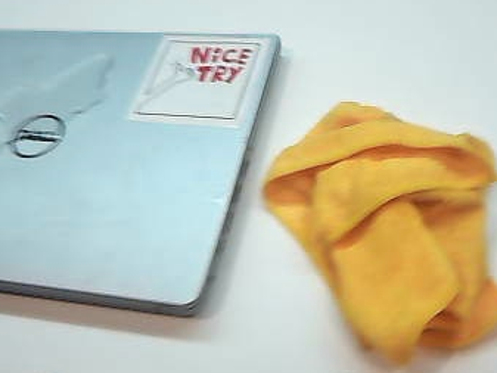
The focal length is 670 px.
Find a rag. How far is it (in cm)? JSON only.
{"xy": [397, 229], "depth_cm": 37.6}
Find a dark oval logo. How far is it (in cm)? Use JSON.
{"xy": [39, 136], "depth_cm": 49.5}
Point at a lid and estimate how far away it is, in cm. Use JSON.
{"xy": [8, 192], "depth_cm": 46.7}
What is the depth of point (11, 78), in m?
0.54
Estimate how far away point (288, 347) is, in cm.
38.0
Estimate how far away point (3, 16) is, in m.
0.63
